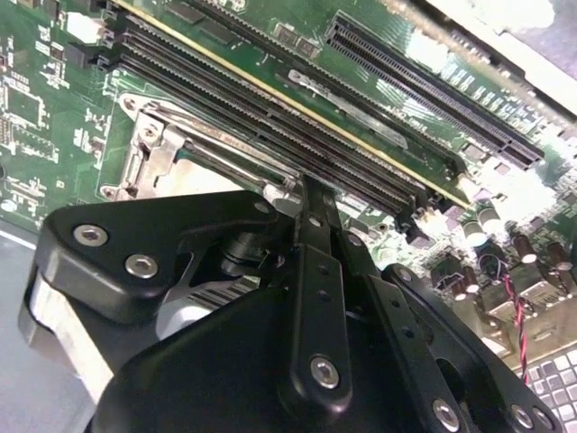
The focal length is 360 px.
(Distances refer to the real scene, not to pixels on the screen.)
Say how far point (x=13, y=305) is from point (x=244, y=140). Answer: 0.157 m
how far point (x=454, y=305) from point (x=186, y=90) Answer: 0.177 m
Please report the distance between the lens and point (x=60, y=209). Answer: 0.074 m
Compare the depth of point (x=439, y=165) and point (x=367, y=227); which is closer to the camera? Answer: point (x=439, y=165)
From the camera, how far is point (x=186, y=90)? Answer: 0.142 m
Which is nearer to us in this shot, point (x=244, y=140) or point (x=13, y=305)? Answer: point (x=244, y=140)
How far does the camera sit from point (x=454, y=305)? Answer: 0.199 m
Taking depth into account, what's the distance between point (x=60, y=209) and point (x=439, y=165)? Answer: 0.121 m
